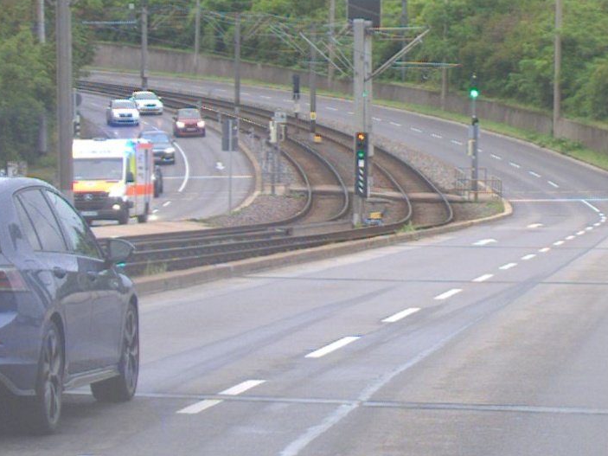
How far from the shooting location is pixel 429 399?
63.8 feet

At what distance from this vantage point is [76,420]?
57.0 feet

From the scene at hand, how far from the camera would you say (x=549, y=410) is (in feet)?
61.3

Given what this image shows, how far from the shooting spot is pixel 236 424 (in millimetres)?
17084

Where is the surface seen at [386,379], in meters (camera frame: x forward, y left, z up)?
(20.91, -0.58, -1.06)

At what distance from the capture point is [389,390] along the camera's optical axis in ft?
66.3

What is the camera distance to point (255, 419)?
17596mm

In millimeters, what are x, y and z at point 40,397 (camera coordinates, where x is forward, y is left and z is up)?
(15553, 1388, -887)

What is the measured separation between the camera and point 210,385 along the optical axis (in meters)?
20.3

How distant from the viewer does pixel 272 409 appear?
18378mm

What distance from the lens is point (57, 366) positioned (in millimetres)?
16050

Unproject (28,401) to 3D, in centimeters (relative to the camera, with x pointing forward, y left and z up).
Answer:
(1540, 144, -90)
